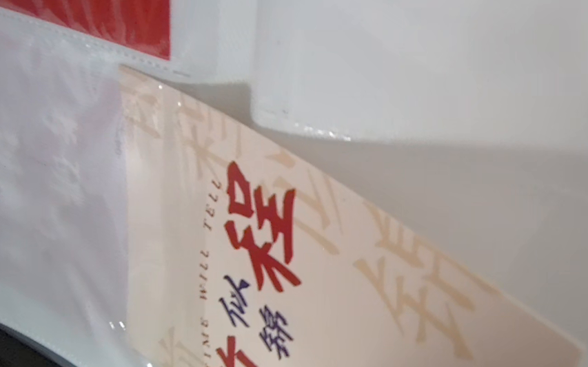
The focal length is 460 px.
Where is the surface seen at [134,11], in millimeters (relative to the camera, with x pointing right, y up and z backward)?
(-40, 42, -147)

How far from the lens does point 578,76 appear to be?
0.290ft

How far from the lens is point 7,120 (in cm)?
19.2

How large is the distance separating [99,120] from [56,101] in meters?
0.018

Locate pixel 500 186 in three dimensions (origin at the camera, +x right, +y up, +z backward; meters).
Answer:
(0.048, 0.000, -0.101)

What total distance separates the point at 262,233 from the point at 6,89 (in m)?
0.108

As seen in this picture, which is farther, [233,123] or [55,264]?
[55,264]

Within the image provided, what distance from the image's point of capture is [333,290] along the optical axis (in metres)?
0.112

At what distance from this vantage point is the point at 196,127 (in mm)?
142

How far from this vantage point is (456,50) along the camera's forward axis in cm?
10.1

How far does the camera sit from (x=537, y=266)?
10.1cm

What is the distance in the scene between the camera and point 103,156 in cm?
17.0

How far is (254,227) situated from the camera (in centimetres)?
13.2

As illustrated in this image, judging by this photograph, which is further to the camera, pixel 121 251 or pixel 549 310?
pixel 121 251

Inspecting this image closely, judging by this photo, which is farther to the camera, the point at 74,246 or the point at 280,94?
the point at 74,246

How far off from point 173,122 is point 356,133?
0.187 ft

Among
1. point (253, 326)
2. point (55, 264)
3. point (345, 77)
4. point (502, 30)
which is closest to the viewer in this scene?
point (502, 30)

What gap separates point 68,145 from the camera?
0.583ft

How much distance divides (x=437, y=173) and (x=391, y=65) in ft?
0.084

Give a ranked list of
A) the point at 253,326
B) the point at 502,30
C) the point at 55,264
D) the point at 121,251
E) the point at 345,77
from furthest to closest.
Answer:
the point at 55,264 > the point at 121,251 > the point at 253,326 > the point at 345,77 > the point at 502,30

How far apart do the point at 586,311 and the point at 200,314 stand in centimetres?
11.6

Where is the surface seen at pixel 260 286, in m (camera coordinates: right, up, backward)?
(-0.008, -0.027, -0.133)

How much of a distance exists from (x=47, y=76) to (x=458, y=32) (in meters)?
0.132
